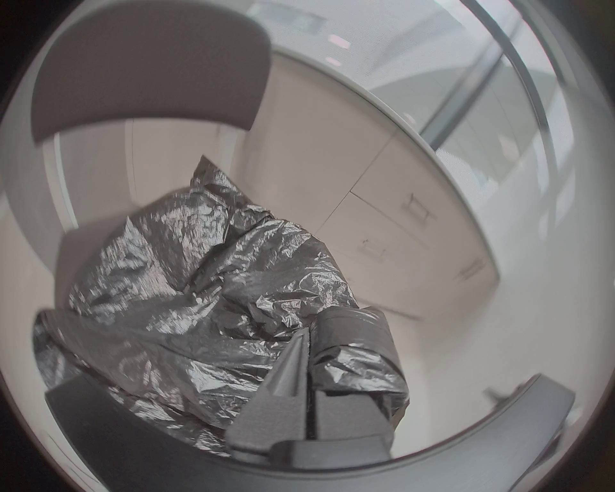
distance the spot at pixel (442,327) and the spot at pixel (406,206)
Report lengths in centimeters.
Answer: about 111.7 centimetres
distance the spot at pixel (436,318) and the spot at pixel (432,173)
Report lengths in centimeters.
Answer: about 120.1 centimetres
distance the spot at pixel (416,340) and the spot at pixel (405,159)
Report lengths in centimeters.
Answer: about 137.7 centimetres
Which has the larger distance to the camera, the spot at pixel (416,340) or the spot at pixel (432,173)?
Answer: the spot at pixel (416,340)
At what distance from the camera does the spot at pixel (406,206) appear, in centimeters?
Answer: about 47.6 centimetres
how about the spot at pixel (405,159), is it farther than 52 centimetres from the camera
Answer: no
